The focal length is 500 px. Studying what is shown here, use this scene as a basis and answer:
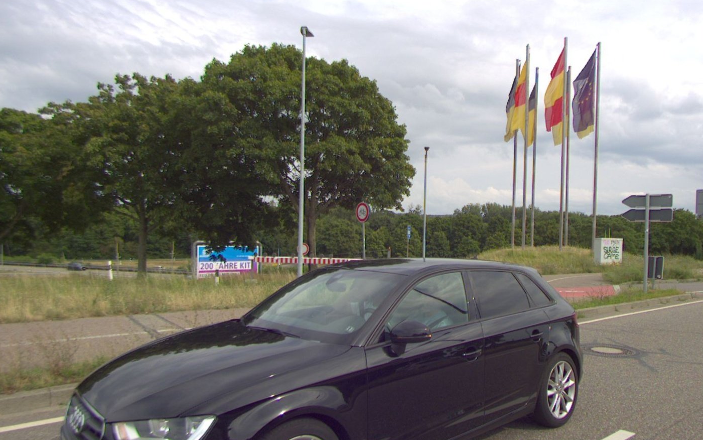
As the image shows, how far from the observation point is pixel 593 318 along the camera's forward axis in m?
10.2

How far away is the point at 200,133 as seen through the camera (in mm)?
25477

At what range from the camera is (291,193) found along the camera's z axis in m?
28.5

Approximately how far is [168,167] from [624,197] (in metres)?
22.9

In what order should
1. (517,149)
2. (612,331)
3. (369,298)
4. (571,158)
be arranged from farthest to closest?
(517,149), (571,158), (612,331), (369,298)

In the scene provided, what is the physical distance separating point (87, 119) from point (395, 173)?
17.4 m

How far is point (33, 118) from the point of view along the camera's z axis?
35616 mm

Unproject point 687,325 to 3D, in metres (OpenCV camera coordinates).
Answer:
(6.55, 1.96, 9.24)

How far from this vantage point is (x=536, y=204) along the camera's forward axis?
51.8 m

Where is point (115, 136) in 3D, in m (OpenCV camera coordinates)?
(-13.12, -4.44, 28.96)

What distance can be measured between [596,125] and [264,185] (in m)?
35.9

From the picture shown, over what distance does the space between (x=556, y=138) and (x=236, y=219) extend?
118 ft

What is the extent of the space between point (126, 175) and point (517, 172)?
3608 cm

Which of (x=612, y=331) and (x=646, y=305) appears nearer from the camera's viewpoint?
(x=612, y=331)

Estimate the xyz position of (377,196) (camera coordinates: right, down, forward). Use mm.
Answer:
(1458, -1215, 27098)

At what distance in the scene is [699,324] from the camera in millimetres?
9345

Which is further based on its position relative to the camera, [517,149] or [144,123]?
[517,149]

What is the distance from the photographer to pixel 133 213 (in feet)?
120

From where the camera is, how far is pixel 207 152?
28646 millimetres

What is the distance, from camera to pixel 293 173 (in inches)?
1258

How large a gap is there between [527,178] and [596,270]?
17.5m

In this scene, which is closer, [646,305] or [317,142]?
[646,305]

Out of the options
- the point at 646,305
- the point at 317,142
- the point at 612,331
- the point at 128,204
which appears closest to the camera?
the point at 612,331
